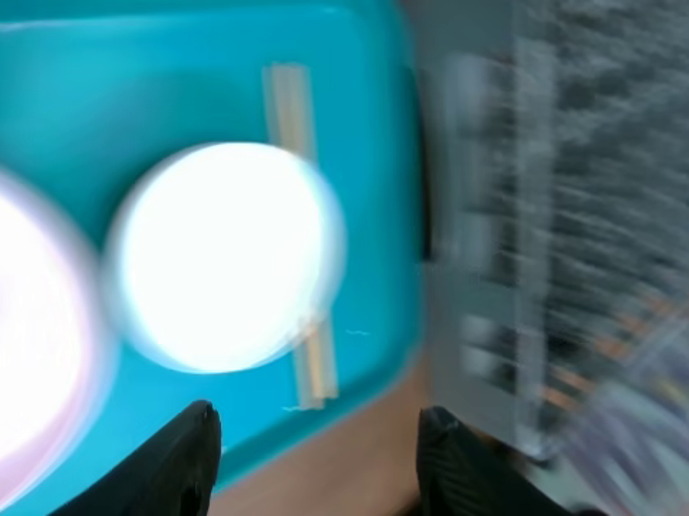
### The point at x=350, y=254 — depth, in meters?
0.339 m

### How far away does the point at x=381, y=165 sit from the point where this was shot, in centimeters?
33.6 cm

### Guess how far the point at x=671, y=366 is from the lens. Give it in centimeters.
84.5 cm

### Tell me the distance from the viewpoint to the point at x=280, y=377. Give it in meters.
0.328 m

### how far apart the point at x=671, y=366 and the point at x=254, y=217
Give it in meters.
0.890 m

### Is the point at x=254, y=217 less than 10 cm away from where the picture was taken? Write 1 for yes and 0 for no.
0

